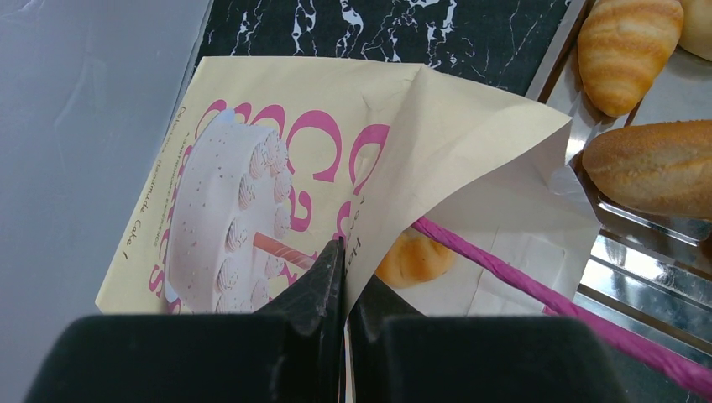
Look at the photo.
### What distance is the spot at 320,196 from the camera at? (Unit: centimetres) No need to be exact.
Around 14 centimetres.

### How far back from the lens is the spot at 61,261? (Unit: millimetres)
Estimated at 353 millimetres.

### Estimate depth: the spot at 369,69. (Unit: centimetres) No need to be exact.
About 14 centimetres.

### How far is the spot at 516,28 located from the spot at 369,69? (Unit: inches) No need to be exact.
~11 inches

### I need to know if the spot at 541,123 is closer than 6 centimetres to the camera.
No.

